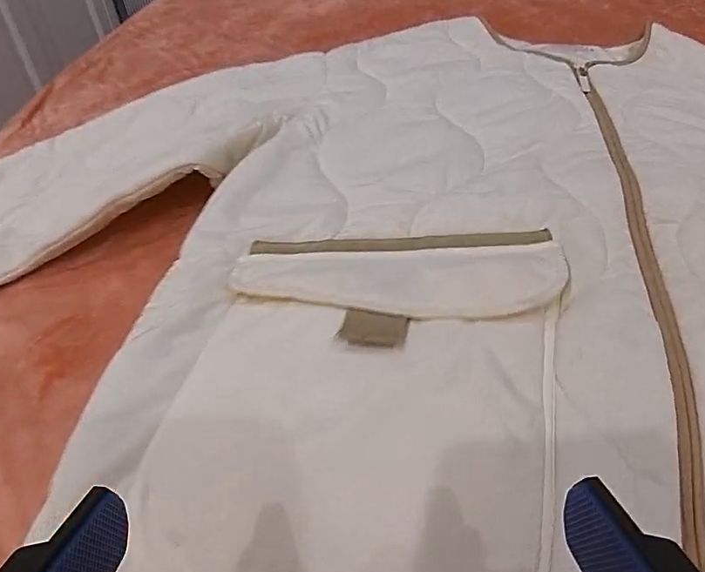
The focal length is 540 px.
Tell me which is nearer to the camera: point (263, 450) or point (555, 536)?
point (555, 536)

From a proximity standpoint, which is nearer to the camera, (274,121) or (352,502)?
(352,502)

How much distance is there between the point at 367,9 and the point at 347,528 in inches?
26.11

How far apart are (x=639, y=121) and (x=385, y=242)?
205 millimetres

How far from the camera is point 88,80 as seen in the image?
60.3cm

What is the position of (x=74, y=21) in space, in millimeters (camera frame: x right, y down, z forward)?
(-842, -833, 1350)

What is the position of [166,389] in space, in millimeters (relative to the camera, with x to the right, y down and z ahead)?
(-72, 40, 198)

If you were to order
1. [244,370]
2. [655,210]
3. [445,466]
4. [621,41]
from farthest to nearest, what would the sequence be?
[621,41] → [655,210] → [244,370] → [445,466]

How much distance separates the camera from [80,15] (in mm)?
1372

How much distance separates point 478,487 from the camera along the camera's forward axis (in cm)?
15.7

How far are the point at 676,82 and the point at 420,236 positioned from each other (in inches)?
11.10

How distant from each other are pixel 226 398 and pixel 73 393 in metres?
0.101

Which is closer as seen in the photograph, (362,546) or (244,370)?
(362,546)

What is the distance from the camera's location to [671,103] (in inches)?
12.70

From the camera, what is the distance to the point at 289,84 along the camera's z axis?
38.2 centimetres

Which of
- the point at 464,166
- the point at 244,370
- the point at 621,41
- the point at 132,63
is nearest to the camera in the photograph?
the point at 244,370

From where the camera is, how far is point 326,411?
18.3 centimetres

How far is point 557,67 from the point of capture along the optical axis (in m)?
0.375

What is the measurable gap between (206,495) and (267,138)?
0.230 metres

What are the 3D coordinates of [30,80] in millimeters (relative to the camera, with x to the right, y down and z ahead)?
(-867, -578, 1196)

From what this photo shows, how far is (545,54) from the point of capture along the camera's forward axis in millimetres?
397

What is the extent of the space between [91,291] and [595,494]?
279 millimetres

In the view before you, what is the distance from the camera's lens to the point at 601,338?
0.639 ft
